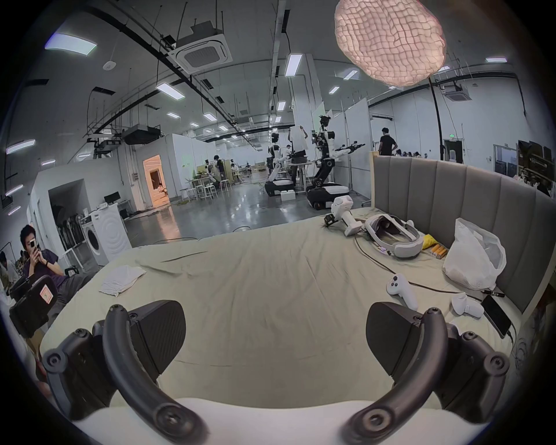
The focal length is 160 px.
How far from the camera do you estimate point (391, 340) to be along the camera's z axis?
0.05 m

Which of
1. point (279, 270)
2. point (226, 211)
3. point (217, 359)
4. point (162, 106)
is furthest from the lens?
point (162, 106)

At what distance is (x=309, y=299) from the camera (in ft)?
1.39

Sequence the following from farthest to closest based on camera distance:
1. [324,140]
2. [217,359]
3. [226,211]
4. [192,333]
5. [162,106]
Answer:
[162,106]
[226,211]
[324,140]
[192,333]
[217,359]

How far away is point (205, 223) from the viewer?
109.84 inches

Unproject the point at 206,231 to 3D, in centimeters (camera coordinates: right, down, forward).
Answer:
(-111.4, 14.0, 239.6)

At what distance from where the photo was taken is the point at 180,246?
2.847 ft

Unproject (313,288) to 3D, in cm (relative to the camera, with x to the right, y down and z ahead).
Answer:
(10.6, 19.8, 46.2)

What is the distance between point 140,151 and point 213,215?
5770 mm

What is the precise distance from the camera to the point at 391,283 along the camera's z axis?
38.5 centimetres

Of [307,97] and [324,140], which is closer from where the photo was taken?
[324,140]

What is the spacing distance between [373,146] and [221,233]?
2.67 m

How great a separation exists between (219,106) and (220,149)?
6.711ft

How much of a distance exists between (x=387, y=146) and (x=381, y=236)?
3644mm

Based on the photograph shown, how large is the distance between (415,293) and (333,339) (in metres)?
0.28

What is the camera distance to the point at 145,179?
17.585 feet

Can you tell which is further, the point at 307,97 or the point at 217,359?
the point at 307,97

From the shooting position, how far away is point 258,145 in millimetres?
6419

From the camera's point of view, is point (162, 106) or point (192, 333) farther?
point (162, 106)

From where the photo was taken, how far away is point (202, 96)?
3879mm

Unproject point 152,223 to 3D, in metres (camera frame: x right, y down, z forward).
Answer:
(-3.349, 0.010, 3.559)

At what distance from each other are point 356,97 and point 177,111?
303.06 inches

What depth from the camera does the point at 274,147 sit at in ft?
11.80
